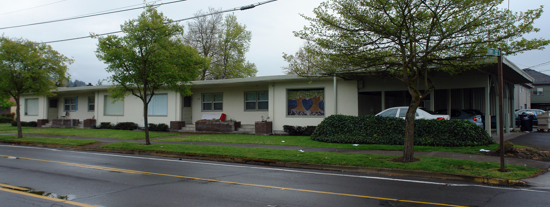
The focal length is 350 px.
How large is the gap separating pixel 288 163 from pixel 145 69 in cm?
819

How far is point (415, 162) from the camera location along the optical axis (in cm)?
1006

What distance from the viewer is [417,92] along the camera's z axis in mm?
10312

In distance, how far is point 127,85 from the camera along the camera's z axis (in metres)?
16.5

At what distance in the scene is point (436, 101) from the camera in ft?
85.6

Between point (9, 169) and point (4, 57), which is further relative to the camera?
point (4, 57)

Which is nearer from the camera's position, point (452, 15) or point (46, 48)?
point (452, 15)

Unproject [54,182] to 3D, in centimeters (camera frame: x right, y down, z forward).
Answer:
(-505, 182, 795)

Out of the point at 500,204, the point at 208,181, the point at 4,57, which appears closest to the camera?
the point at 500,204

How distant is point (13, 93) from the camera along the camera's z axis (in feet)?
71.0

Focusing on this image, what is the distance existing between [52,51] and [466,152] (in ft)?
75.0

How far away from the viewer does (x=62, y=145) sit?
17297 mm

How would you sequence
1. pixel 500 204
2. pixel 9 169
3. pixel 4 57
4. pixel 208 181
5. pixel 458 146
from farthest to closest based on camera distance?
1. pixel 4 57
2. pixel 458 146
3. pixel 9 169
4. pixel 208 181
5. pixel 500 204

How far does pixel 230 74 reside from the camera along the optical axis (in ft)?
131

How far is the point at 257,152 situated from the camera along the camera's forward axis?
12.9 metres

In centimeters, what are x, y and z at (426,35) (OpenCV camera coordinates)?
(460, -208, 1055)

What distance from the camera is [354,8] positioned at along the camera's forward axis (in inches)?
427

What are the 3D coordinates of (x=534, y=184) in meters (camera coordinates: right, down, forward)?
(5.94, 1.85, 7.94)

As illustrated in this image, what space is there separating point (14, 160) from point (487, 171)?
14701 millimetres

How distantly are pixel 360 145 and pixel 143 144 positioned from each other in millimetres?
9762

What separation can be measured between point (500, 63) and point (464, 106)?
17.4 m

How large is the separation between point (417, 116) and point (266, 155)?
23.4 feet

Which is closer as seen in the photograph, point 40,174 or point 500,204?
point 500,204
